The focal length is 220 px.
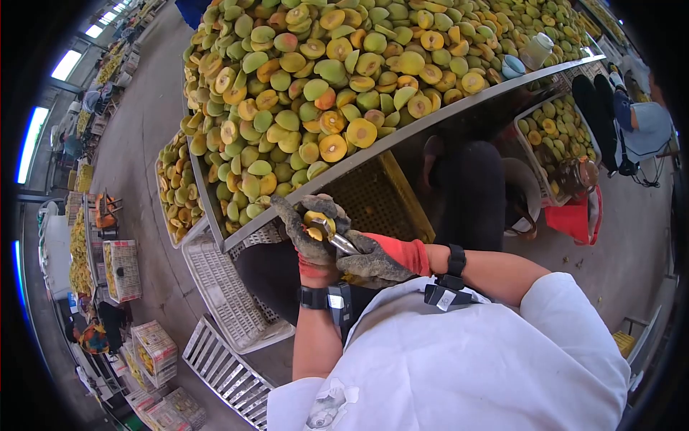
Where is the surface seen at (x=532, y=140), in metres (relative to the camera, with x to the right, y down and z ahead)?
(0.638, -0.299, 0.537)

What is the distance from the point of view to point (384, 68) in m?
0.437

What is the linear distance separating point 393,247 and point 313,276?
13.4 centimetres

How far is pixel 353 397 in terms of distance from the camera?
18.6 centimetres

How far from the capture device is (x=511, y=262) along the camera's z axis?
252mm

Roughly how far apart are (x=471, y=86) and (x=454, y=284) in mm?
460

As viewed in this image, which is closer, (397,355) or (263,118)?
(397,355)

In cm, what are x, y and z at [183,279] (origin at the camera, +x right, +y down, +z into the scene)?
(-107.8, 35.1, 107.7)

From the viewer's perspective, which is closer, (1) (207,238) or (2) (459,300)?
(2) (459,300)

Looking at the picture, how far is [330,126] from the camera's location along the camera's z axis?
0.449m

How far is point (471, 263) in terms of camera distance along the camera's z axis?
0.913 ft

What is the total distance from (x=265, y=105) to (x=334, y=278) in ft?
1.379

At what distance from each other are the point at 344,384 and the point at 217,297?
30.75 inches

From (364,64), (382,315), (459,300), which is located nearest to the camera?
(459,300)

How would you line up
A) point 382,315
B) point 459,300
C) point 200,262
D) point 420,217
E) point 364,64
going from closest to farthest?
1. point 459,300
2. point 382,315
3. point 364,64
4. point 420,217
5. point 200,262

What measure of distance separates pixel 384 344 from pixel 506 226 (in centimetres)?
69.0

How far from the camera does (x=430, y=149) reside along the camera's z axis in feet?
2.760

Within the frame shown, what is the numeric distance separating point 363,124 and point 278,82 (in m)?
0.230

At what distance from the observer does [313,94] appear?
1.347 feet

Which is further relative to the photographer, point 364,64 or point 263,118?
point 263,118

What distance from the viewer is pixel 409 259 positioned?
303 millimetres

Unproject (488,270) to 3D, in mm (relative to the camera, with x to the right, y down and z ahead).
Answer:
(193, 65, 266)

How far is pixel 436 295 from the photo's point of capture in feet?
0.929
